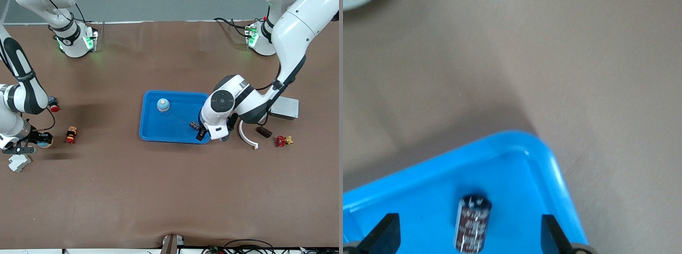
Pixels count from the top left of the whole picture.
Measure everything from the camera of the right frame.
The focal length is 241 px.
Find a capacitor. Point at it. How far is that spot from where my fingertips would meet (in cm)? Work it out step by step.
Where the fingertips would meet: pixel (470, 227), depth ≈ 16.4 cm
Capacitor: pixel (473, 225), depth ≈ 20.5 cm
Ahead = object depth - fingertip depth = 20.5 - 16.4 = 4.1 cm
Right of the fingertips ≈ 0.0 cm
Down from the fingertips ≈ 1.4 cm
Total distance = √(ahead² + right² + down²) = √(4.1² + 0.0² + 1.4²) = 4.3 cm
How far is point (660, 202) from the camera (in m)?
0.212
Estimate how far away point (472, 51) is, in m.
0.201
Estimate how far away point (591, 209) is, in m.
0.221
